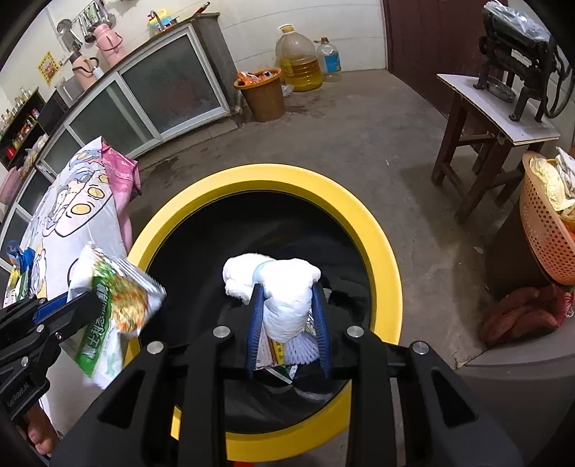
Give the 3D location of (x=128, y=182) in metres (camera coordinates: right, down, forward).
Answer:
(-0.508, -0.164, 0.561)

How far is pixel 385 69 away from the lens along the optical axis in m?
1.301

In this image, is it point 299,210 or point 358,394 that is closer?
point 358,394

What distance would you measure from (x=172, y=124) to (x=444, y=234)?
146.0cm

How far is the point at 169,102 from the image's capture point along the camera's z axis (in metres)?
0.947

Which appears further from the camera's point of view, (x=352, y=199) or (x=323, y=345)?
(x=352, y=199)

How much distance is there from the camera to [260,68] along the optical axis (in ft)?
4.236

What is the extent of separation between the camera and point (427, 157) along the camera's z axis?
2.547ft

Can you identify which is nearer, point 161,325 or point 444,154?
point 161,325

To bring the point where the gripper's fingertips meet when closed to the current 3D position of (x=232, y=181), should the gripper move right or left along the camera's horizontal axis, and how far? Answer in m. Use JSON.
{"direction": "left", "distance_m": 0.059}

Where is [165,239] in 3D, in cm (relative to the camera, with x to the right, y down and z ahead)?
(-14.2, 0.7, 22.8)

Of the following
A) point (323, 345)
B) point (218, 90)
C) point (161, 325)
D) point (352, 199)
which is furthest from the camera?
point (218, 90)

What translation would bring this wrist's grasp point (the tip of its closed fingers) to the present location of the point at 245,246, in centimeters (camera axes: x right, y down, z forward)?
(-5.2, -2.0, 13.8)

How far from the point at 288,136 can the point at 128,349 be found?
1074 millimetres

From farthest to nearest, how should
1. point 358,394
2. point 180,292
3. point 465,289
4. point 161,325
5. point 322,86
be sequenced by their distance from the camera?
point 322,86 → point 465,289 → point 180,292 → point 161,325 → point 358,394

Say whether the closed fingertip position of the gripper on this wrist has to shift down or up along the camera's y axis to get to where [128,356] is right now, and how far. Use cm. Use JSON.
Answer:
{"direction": "down", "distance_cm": 7.7}

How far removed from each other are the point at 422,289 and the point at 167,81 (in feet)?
4.726

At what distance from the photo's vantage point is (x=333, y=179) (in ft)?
2.707

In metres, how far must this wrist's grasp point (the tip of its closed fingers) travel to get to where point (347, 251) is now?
0.086

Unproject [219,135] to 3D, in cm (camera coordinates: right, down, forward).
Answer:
(-40.8, -59.1, 119.8)

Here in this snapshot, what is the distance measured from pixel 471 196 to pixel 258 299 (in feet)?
2.312

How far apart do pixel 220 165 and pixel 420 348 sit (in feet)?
3.666

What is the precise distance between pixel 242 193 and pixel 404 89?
1.505 m

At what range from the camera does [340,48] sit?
1.175 metres

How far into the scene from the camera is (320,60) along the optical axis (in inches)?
45.51

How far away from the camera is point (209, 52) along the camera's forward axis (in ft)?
2.427

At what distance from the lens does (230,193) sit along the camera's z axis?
0.232 metres
